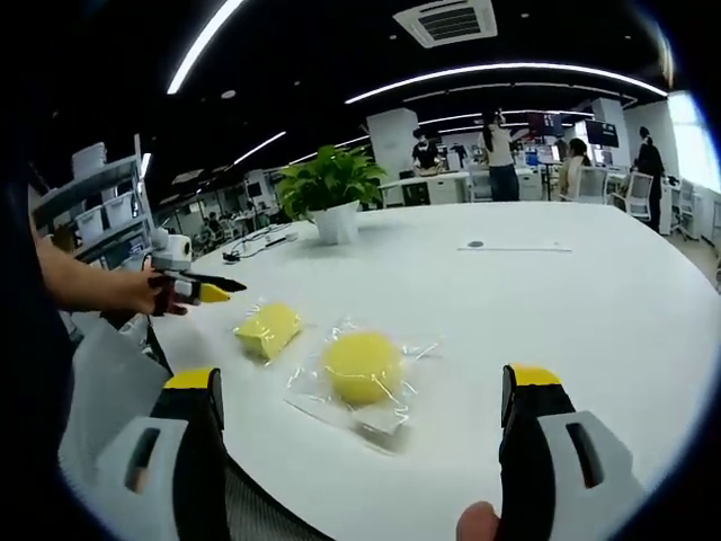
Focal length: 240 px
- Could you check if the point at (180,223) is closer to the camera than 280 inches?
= yes
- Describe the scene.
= A gripper's two jaws with yellow tips reach toward a large white table holding two yellow items in clear wrapping and a potted green plant. Behind it is an open office with a dark ceiling, strip lights, chairs and several people. Someone's arm and some shelves are visible on the left.
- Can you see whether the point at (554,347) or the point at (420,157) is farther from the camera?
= point at (420,157)
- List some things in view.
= Table, potted plant, two wrapped yellow items, gripper, shelves, chairs, people
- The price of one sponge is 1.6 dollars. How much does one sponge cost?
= 1.6 dollars
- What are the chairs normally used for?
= Sitting on
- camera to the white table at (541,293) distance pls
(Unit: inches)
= 11.6
